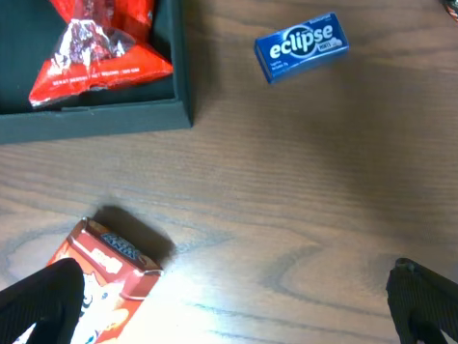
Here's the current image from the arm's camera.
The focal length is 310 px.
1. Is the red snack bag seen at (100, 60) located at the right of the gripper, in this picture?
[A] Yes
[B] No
B
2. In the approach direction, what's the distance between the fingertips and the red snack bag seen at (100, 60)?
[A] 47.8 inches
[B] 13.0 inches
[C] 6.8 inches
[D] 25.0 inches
C
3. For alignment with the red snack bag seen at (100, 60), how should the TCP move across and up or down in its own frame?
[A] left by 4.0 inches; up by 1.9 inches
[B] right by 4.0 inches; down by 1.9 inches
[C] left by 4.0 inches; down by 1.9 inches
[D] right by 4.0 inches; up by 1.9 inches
A
